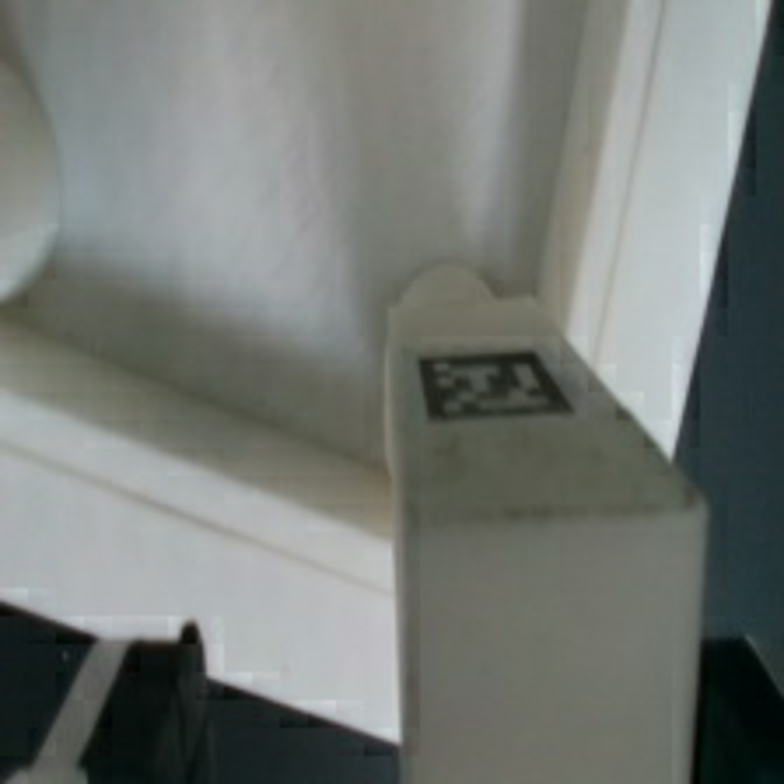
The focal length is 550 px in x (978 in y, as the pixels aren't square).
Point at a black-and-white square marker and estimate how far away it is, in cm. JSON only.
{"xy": [484, 386], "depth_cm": 8.2}
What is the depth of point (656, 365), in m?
0.119
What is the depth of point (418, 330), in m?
0.094
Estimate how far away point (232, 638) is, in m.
0.124
